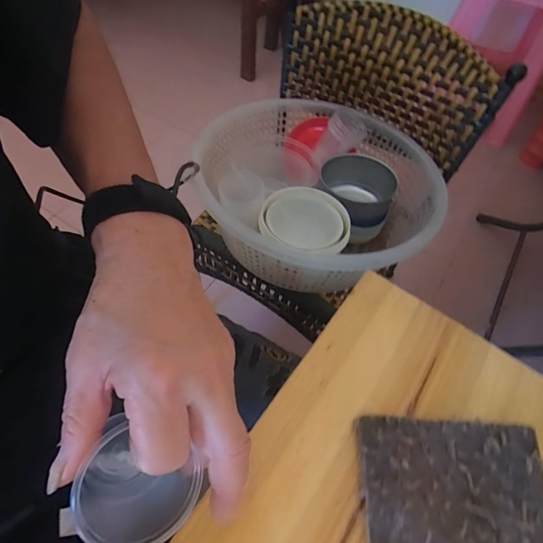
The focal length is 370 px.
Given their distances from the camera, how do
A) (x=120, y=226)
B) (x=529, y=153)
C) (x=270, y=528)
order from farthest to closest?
(x=529, y=153)
(x=270, y=528)
(x=120, y=226)

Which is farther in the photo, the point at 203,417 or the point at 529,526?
the point at 529,526

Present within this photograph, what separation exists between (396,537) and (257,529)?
8.5cm

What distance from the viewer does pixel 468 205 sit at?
4.985 ft

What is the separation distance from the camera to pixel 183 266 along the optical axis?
219 millimetres

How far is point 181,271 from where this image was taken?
0.216 metres

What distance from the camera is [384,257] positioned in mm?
434

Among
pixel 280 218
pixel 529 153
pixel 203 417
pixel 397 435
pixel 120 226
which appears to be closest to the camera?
pixel 203 417

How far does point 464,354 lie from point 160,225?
25.9cm

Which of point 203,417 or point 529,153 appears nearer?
point 203,417

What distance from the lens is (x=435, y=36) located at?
0.544 m

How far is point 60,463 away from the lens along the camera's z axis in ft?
0.586

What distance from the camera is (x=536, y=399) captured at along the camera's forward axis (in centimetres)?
28.5

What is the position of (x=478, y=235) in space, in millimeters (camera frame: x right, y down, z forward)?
(627, -110, 1116)

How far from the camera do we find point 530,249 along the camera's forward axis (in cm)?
101.9

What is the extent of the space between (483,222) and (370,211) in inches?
28.37

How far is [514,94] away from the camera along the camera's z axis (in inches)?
51.43

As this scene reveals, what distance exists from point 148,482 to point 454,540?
0.630ft

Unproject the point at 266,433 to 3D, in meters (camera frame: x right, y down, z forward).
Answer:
(-0.004, 0.114, 0.260)

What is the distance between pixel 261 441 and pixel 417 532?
108 mm

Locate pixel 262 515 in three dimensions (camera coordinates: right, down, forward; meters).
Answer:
(-0.006, 0.154, 0.235)

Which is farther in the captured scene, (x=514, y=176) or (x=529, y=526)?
(x=514, y=176)

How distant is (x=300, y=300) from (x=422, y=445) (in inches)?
13.34
